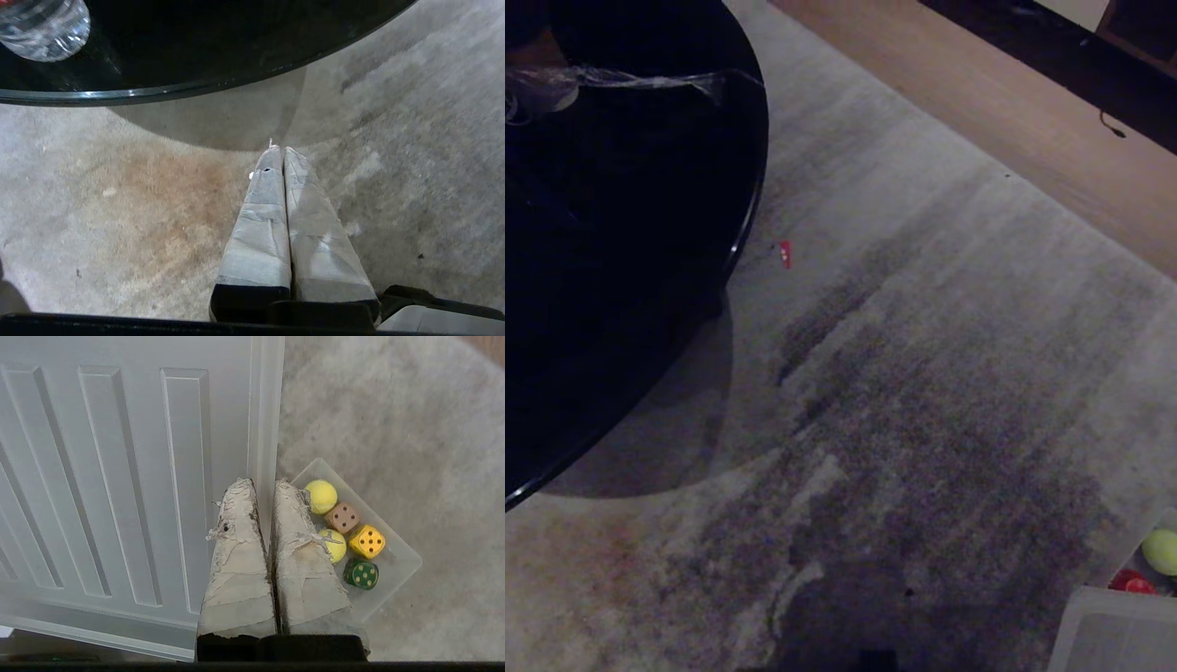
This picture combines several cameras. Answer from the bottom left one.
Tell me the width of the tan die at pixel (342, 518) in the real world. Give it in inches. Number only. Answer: 2.1
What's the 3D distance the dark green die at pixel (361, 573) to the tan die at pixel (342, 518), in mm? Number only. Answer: 107
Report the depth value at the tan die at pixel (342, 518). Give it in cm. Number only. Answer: 57.4
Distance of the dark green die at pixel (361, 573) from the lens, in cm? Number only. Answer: 56.1
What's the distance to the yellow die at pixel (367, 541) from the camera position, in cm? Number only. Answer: 56.6
